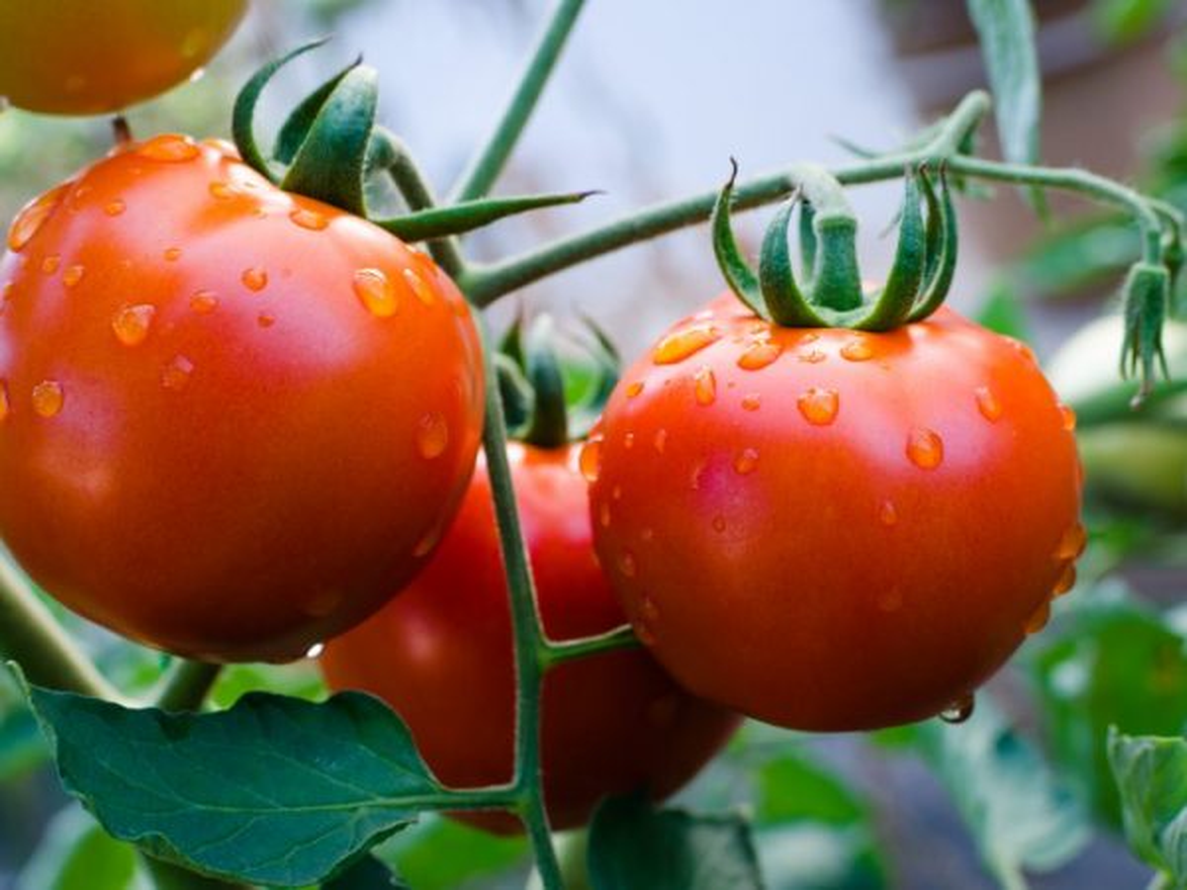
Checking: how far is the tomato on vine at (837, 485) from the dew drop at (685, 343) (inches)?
Close to 1.3 in.
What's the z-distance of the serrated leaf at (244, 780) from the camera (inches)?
11.8 in, roughly.
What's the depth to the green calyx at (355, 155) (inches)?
I'd estimate 11.9 in.
